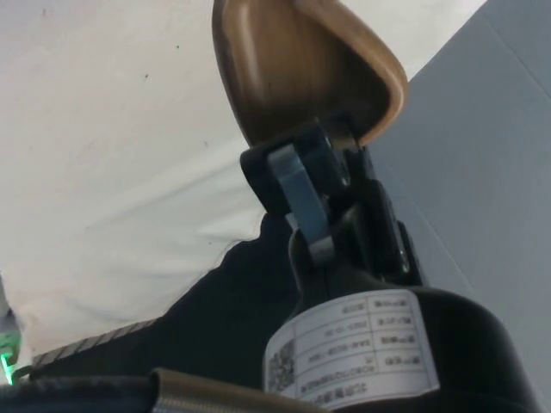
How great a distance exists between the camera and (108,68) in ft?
1.220

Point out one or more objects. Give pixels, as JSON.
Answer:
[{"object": "cup", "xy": [297, 72]}]

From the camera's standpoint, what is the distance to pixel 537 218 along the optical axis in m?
1.163

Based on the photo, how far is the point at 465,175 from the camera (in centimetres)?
124.4

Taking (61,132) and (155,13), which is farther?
(61,132)

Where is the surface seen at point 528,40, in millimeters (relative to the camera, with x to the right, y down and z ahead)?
(524, -369, 1105)

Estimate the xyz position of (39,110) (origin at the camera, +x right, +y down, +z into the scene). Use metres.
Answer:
(-0.168, -0.075, 0.374)

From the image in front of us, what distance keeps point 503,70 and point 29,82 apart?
105.6cm

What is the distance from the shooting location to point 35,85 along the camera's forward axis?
0.351 m

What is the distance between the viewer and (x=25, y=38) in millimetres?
312

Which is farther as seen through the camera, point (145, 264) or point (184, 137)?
point (145, 264)

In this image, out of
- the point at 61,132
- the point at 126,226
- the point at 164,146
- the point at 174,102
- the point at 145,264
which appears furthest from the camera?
the point at 145,264

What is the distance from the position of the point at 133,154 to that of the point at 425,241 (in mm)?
1011

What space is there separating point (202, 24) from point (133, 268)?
0.465 metres

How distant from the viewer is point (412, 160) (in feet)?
4.319

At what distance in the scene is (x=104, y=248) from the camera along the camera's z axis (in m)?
0.647

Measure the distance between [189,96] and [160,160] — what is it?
96 millimetres

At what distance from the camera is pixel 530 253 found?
1.190m
